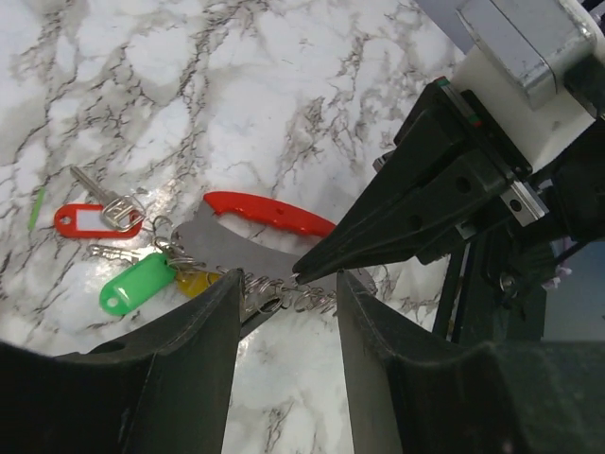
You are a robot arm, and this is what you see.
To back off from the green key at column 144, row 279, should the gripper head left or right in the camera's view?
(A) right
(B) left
A
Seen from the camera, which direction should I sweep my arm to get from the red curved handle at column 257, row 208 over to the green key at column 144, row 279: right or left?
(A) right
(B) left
B
